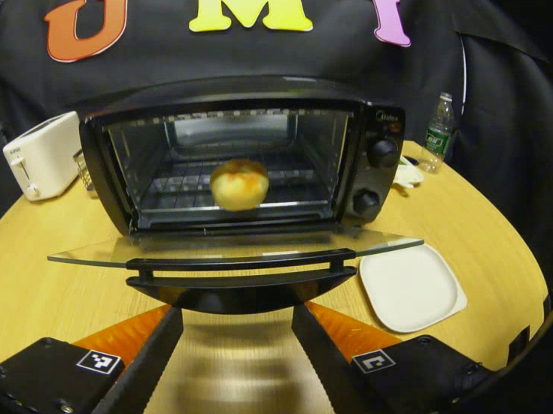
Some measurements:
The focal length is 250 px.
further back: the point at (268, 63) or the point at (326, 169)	The point at (268, 63)
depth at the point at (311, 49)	491 mm
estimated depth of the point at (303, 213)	273 mm
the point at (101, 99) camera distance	433 mm
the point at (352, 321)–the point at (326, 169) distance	203 mm
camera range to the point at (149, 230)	254 mm
